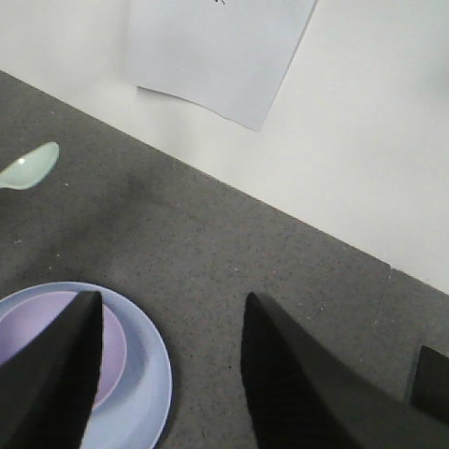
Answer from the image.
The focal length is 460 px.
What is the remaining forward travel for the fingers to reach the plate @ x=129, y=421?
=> approximately 24.9 centimeters
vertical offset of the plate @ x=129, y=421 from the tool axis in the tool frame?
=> down 28.7 centimeters
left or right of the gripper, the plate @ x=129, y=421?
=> left
